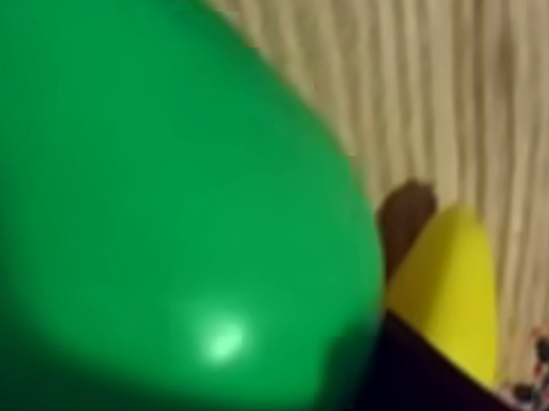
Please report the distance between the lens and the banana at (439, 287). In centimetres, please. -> 16.5 cm.
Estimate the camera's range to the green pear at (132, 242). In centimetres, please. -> 9.6 cm.
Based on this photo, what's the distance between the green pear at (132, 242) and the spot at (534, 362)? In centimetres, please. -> 14.0 cm.
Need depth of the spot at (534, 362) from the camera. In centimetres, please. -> 20.6 cm.
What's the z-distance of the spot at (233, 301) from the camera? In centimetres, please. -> 9.8 cm.
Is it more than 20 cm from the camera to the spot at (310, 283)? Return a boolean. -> False
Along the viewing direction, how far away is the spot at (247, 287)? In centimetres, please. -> 9.9 cm.
